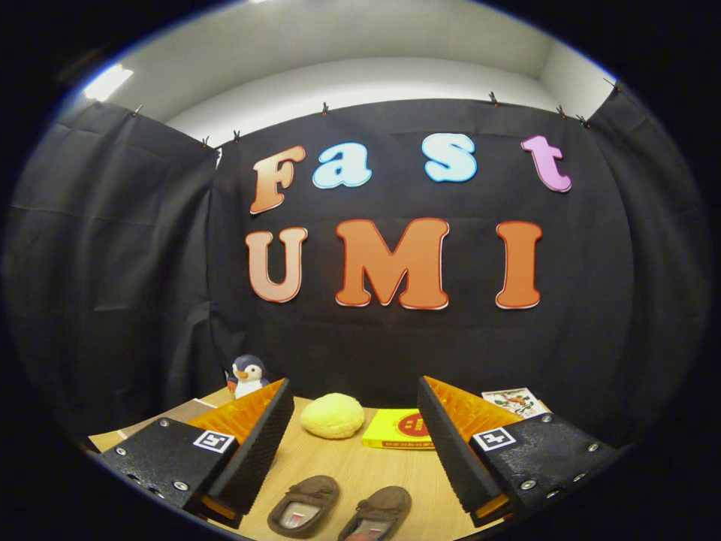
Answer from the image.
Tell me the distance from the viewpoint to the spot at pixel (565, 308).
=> It's roughly 59.5 centimetres from the lens.
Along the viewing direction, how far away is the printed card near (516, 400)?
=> About 46.3 centimetres from the camera.
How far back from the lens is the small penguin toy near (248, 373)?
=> That's 60.9 centimetres.
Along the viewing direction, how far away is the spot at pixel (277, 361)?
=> Estimated at 90.8 centimetres.
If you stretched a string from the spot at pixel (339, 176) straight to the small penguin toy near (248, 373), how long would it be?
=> ~83.3 centimetres
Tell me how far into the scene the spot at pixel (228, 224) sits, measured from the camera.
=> 104.4 centimetres or so.
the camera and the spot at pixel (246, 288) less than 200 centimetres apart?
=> Yes
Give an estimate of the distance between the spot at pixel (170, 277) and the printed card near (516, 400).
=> About 136.6 centimetres apart.
